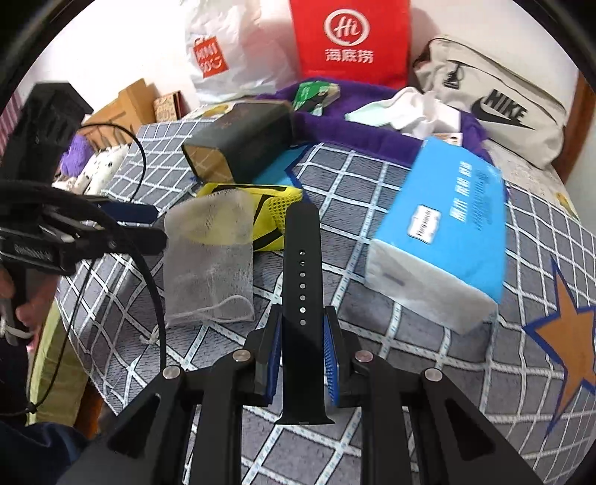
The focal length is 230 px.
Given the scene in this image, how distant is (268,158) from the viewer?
246mm

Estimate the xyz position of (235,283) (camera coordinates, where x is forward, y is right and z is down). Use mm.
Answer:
(162, -49, 22)

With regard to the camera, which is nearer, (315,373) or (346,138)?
(315,373)

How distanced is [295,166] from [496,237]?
0.702ft

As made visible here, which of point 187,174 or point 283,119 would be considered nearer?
point 283,119

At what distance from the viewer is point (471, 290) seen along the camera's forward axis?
96mm

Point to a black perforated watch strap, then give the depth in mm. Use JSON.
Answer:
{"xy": [302, 276], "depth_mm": 118}

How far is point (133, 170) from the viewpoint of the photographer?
31.6 cm

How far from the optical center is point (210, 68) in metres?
0.338

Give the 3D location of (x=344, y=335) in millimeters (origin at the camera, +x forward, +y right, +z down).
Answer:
(95, 18, 36)

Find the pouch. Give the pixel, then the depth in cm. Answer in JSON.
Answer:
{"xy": [209, 257], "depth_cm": 17.0}

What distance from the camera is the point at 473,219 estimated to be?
113 millimetres

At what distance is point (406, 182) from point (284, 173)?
0.143m

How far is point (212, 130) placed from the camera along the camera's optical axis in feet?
0.691

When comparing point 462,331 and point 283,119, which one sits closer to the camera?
point 462,331

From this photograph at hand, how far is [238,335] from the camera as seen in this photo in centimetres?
15.2

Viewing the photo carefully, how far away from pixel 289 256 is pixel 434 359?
12.0cm

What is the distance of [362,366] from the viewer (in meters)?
0.072

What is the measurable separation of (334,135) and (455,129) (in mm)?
180
